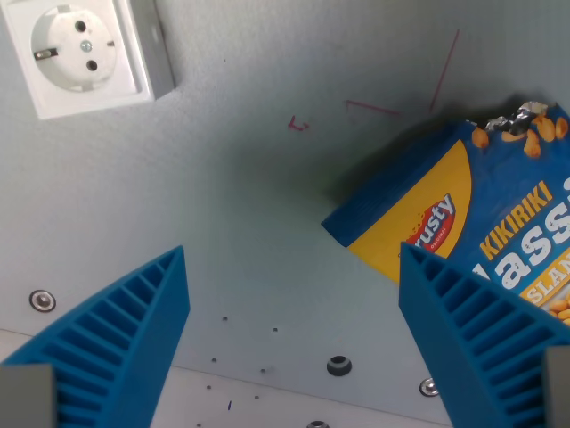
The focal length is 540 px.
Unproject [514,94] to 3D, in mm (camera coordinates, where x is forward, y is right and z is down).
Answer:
(271, 113, -62)

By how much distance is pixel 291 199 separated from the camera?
295 millimetres

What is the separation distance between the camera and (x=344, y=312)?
1.073 feet

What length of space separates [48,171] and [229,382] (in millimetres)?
169

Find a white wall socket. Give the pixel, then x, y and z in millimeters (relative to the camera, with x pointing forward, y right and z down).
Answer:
(80, 49), at (235, -90, -74)

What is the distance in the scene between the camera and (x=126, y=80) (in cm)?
23.0

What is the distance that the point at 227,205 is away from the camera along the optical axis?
296mm

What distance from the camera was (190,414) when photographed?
1.171 feet

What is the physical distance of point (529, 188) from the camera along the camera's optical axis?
0.27m

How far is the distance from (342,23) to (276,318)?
0.17 m

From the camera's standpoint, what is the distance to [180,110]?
273mm

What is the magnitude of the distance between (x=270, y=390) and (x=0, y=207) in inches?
7.67

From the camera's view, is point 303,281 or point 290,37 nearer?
point 290,37

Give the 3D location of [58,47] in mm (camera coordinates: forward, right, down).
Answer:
(234, -99, -74)

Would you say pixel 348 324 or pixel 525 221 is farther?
pixel 348 324

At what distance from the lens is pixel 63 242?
0.30 meters

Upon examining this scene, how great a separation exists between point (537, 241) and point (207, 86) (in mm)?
184
